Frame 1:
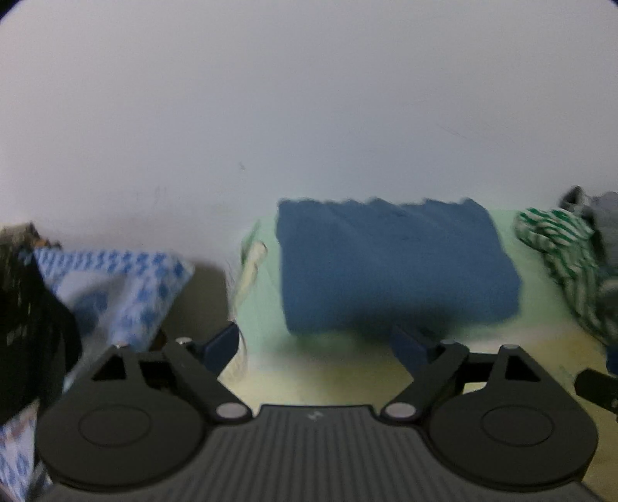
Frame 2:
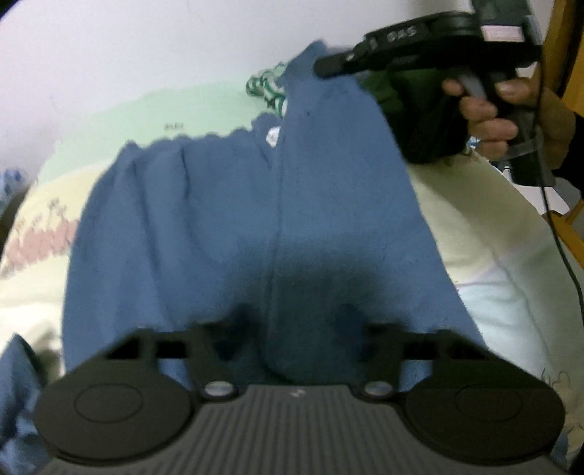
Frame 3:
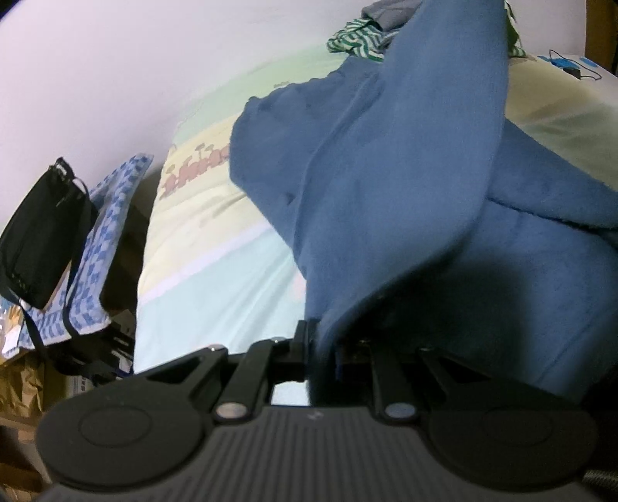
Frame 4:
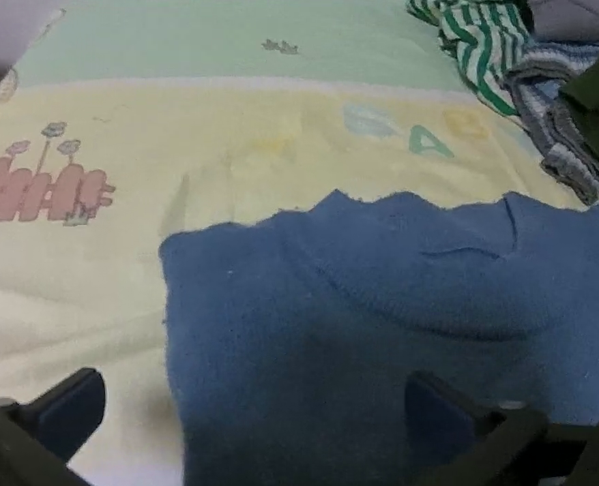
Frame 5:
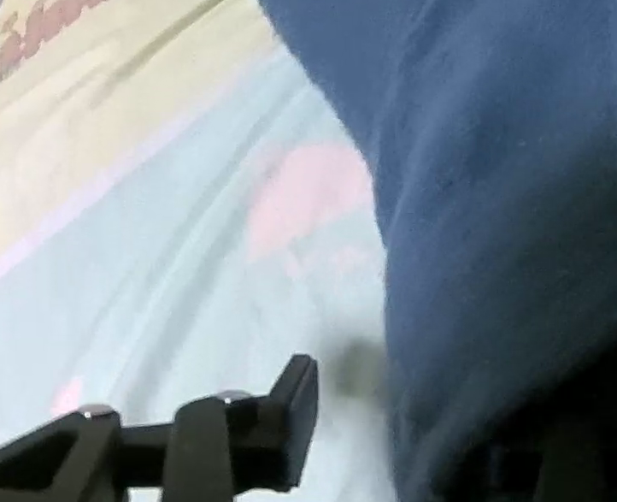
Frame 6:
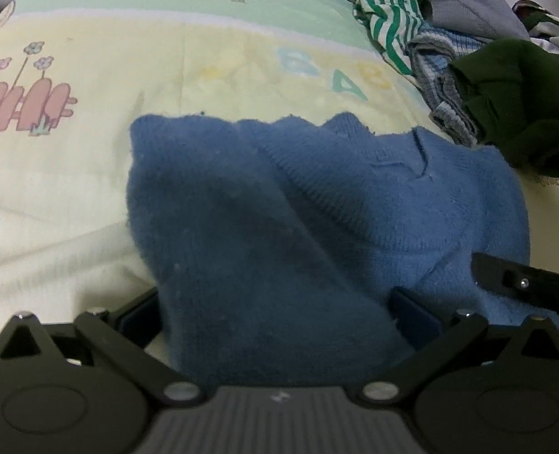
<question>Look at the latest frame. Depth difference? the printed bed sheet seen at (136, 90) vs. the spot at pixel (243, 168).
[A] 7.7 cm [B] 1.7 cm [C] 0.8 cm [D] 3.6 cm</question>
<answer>A</answer>
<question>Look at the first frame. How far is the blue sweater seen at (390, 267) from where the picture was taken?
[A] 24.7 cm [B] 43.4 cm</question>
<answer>A</answer>
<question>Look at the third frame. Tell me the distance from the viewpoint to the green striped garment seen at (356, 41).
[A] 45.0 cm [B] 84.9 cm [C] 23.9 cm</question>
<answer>A</answer>
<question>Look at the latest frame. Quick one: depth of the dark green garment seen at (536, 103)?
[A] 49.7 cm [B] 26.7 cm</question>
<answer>B</answer>
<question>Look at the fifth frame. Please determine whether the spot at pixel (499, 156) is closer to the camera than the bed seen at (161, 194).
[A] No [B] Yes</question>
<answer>B</answer>
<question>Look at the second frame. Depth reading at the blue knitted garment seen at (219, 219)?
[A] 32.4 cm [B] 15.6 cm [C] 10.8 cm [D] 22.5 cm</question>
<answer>D</answer>
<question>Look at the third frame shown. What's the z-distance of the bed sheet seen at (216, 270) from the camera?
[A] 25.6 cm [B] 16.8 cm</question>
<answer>A</answer>
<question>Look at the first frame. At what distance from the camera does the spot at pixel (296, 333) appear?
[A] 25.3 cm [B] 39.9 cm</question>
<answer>A</answer>
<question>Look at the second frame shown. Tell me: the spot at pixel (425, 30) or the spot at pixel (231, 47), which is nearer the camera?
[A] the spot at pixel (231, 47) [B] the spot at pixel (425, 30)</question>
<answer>B</answer>
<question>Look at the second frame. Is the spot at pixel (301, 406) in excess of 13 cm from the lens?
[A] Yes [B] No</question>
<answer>B</answer>
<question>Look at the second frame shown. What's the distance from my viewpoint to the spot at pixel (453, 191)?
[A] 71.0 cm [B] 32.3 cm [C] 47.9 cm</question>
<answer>B</answer>
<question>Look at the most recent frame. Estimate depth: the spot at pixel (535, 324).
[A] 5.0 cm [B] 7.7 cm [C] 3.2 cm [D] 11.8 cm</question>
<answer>B</answer>
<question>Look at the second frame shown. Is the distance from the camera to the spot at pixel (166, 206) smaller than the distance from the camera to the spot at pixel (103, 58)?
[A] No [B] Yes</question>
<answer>B</answer>
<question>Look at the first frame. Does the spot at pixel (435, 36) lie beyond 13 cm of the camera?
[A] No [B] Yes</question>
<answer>B</answer>
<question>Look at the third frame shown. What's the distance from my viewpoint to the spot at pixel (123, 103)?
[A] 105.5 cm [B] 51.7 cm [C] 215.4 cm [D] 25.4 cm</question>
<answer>B</answer>
